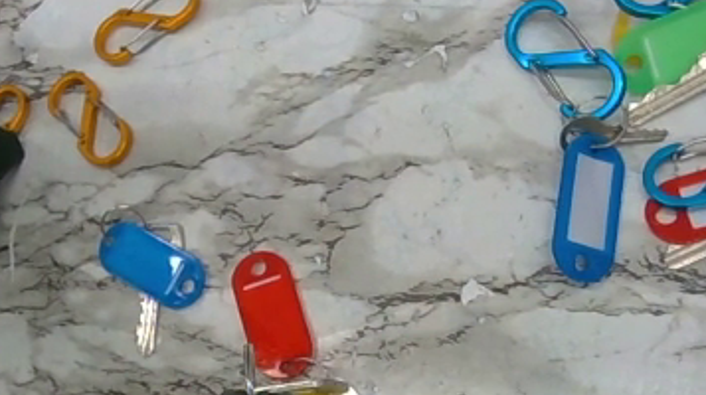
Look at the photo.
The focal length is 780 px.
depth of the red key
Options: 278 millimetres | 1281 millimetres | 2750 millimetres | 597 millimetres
278 millimetres
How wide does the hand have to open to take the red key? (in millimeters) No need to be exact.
23 millimetres
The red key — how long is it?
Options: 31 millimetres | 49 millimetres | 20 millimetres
49 millimetres
